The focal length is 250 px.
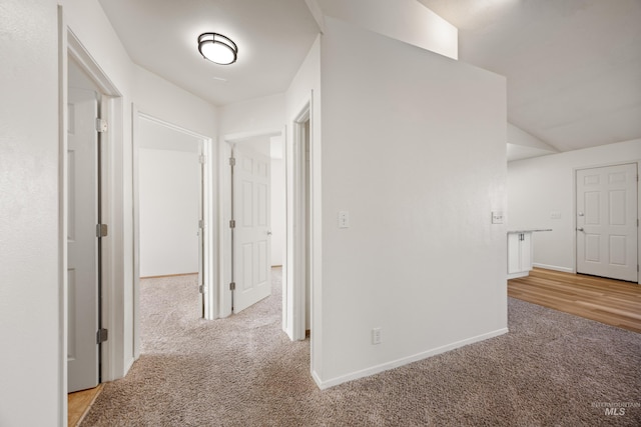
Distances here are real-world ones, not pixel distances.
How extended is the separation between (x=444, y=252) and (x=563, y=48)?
3.04 metres

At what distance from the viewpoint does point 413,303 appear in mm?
2059

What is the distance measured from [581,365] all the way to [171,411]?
2961mm

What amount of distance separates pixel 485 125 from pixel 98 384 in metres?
3.78

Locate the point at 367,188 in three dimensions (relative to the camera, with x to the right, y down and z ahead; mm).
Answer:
(347, -187, 1889)

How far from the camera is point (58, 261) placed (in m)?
1.12

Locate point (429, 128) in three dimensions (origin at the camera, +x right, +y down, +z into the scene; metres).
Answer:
(0.92, -0.72, 2.14)

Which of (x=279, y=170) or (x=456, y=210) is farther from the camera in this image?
(x=279, y=170)

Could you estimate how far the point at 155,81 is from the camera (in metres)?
2.27

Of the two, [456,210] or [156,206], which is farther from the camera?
[156,206]

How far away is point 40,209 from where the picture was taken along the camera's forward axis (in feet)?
3.28

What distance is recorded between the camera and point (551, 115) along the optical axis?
14.0ft

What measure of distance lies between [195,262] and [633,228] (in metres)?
7.95

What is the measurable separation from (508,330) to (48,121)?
370 cm

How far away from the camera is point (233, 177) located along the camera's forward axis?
9.84 feet

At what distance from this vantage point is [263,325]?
107 inches

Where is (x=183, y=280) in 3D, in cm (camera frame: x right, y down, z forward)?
(-251, 123, 465)

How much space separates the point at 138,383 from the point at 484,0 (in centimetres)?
445

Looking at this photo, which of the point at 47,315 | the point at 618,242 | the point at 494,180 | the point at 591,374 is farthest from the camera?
the point at 618,242

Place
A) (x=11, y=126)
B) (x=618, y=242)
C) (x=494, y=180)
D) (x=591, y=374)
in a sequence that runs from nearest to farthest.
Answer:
(x=11, y=126) → (x=591, y=374) → (x=494, y=180) → (x=618, y=242)

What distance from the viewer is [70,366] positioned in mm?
1688

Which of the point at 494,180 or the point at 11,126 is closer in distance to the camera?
the point at 11,126

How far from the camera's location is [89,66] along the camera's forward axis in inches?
59.0
